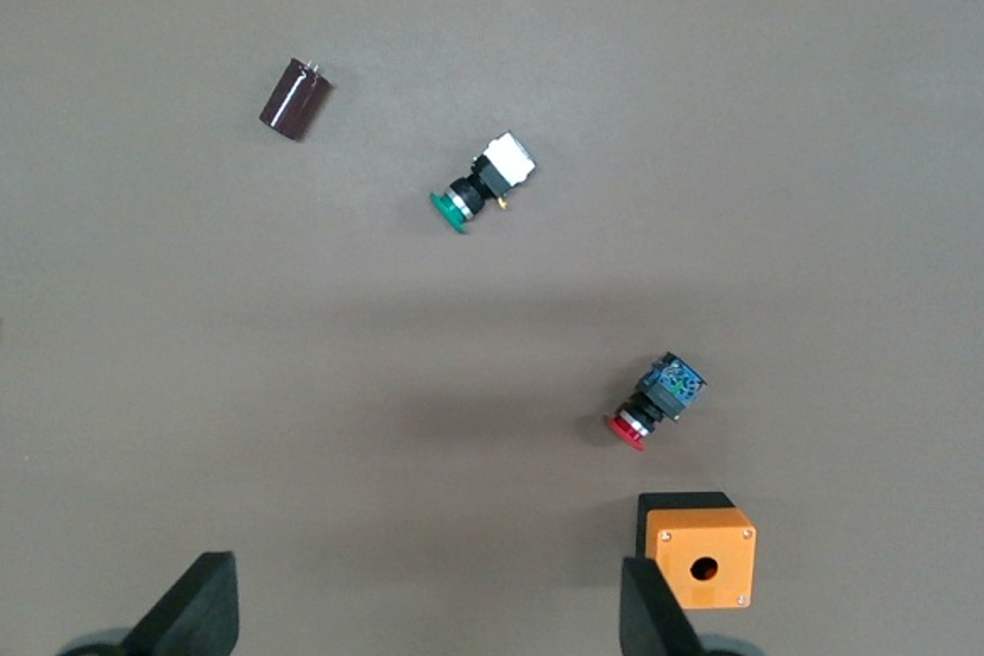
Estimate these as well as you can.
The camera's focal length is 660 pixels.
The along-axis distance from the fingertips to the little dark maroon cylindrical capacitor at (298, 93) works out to 33.3 cm.
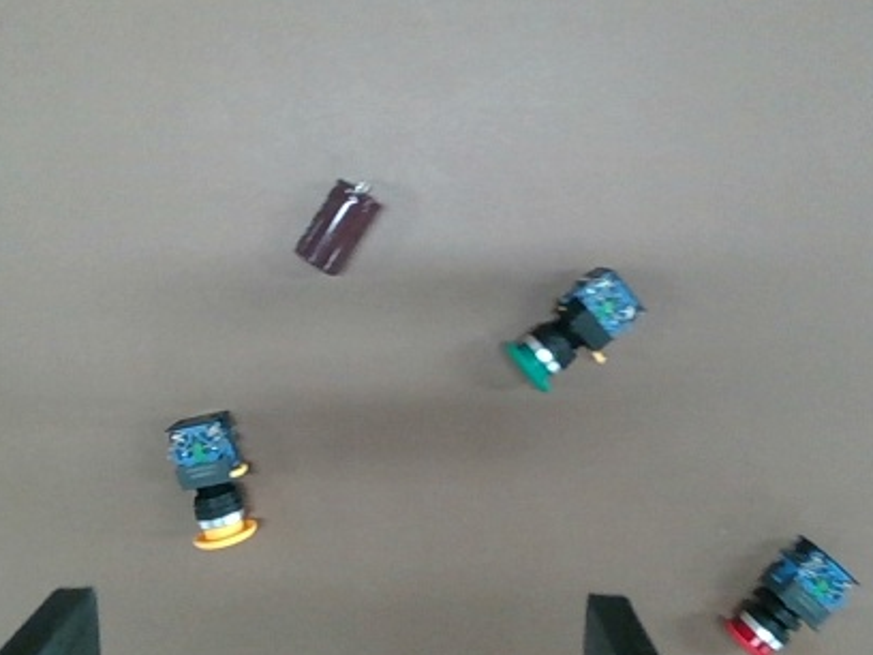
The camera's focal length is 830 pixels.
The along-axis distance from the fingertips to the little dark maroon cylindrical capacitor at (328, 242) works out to 32.6 cm.
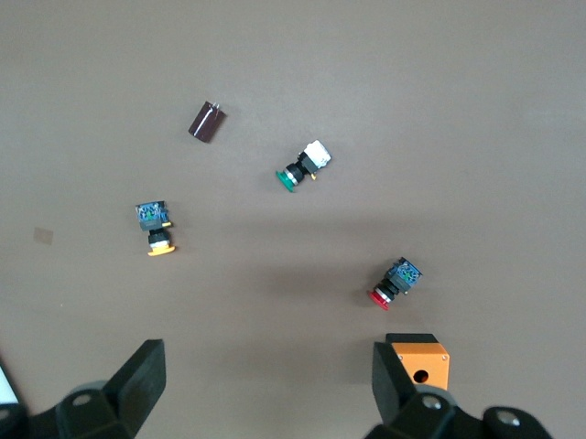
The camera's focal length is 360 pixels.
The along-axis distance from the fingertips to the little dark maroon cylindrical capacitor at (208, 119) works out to 35.2 cm.
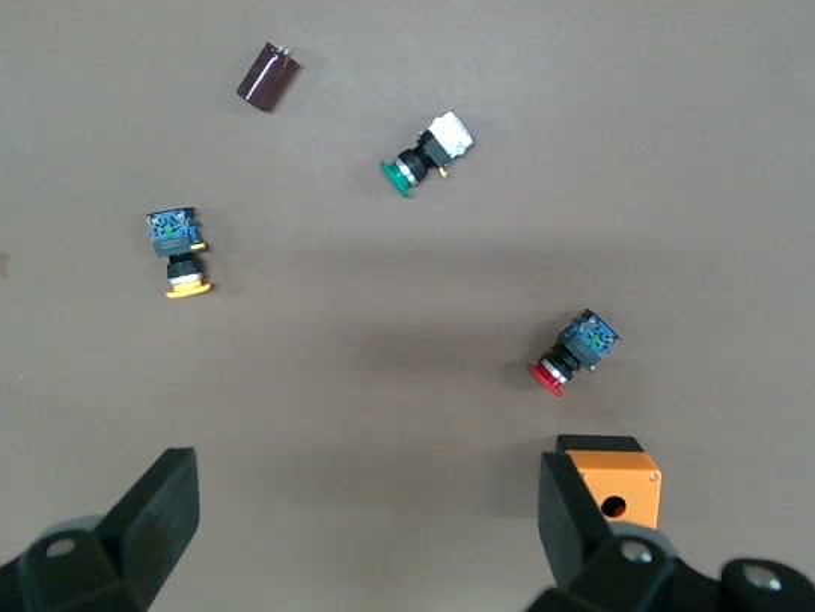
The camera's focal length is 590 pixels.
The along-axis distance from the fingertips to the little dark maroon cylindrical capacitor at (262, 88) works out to 34.9 cm.
